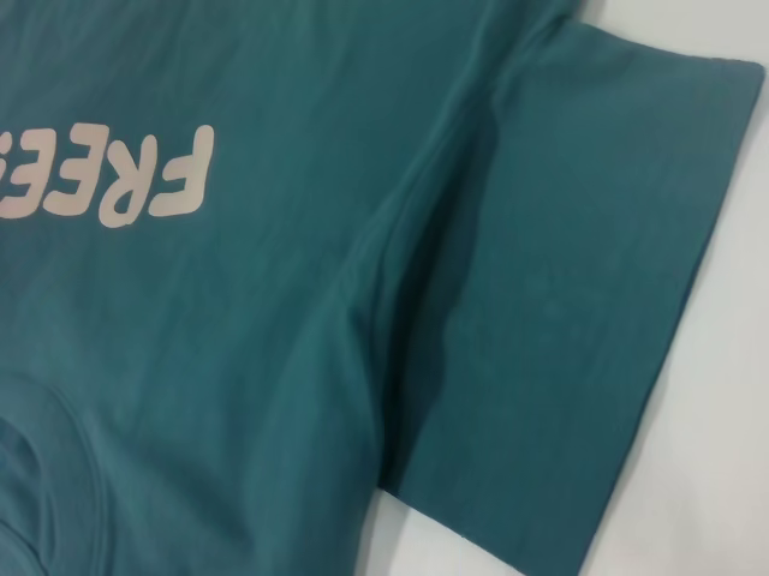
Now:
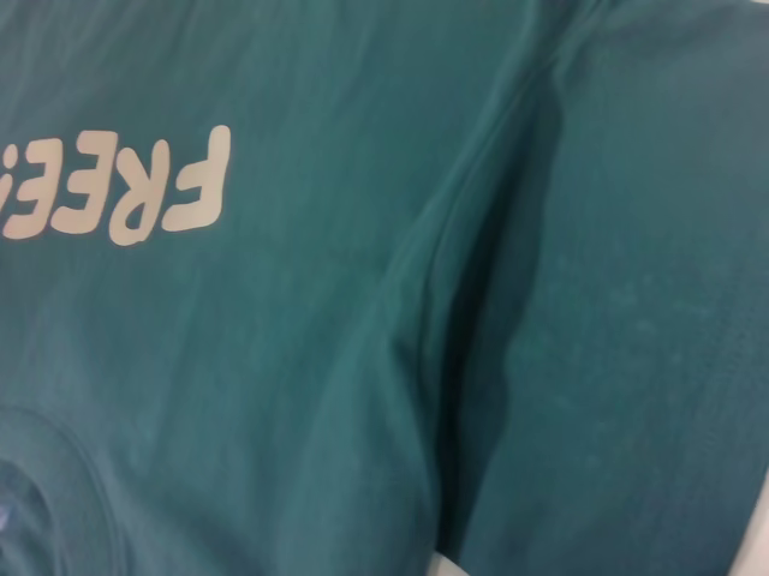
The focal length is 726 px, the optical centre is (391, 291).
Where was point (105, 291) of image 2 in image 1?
[93, 267]
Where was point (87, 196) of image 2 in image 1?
[78, 182]
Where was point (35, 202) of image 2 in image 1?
[28, 185]
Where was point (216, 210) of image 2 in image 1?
[199, 199]
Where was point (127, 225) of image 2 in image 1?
[116, 209]
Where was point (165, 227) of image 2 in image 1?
[151, 212]
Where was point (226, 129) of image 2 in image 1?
[210, 128]
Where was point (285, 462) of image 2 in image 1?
[254, 417]
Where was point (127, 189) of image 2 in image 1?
[117, 177]
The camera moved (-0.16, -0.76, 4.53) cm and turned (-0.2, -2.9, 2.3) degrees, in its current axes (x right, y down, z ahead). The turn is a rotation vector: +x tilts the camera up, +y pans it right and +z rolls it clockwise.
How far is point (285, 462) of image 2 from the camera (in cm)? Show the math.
Match in image 1: (254, 417)
Lens distortion: small
Without the rotation = (254, 417) rotated by (0.2, 2.9, -2.3) degrees = (297, 418)
Parallax in y = 418 - 462 = -44 px
Pixels from centre = 418 - 291 = 127 px
Depth = (focal length · move down - pixels from centre · move ahead) / parallax = (726 · (-0.76) - 127 · 4.53) / (-44) = (-551.76 - 575.31) / (-44) = -1127.07 / (-44) = 25.6 cm
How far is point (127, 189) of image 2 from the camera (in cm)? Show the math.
Match in image 1: (117, 177)
Lens distortion: small
Without the rotation = (117, 177) rotated by (0.2, 2.9, -2.3) degrees = (154, 187)
Parallax in x = 154 - 127 = 27 px
Pixels from centre = 154 - 391 = -237 px
Depth = (focal length · move right - pixels from centre · move ahead) / parallax = (726 · (-0.16) - (-237) · 4.53) / 27 = (-116.16 - (-1073.61)) / 27 = 957.45 / 27 = 35.5 cm
